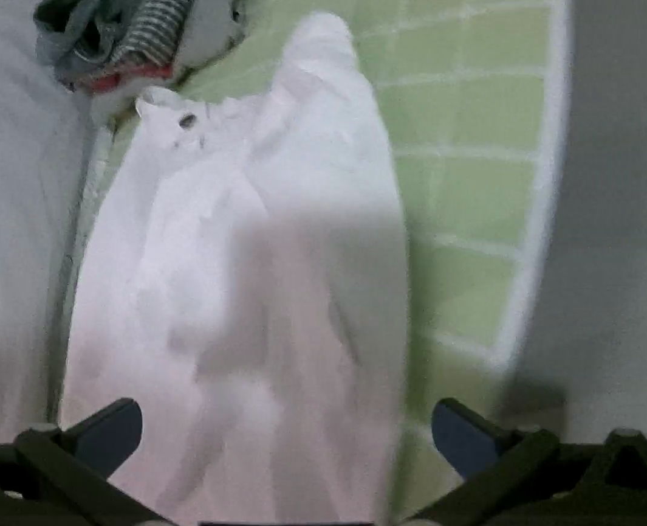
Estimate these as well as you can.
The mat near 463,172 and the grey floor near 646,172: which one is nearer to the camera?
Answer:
The grey floor.
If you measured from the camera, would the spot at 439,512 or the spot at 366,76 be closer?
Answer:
The spot at 439,512.
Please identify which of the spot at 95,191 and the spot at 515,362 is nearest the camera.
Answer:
The spot at 515,362.
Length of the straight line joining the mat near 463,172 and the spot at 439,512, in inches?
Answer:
Approximately 6.5 inches.
